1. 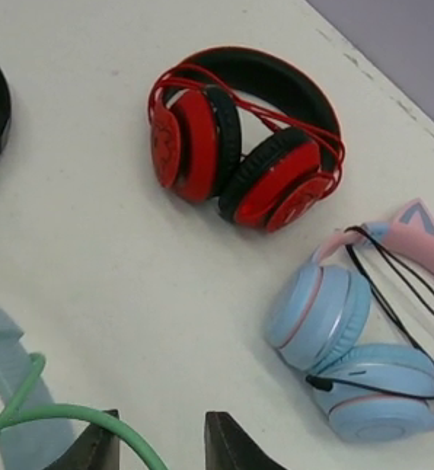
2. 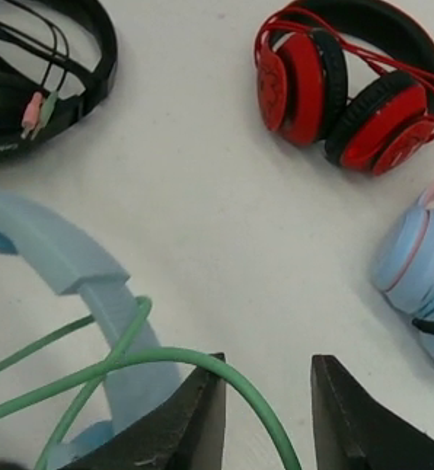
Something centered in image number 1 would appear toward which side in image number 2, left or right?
right
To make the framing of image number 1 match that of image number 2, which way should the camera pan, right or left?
left
